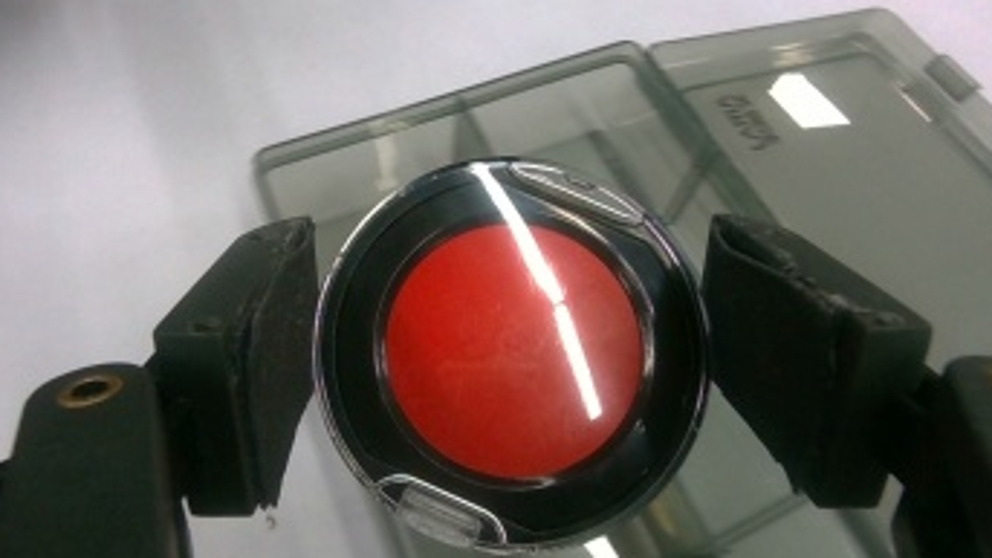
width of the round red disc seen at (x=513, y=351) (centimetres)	3.5
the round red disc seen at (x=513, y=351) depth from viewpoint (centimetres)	8.6
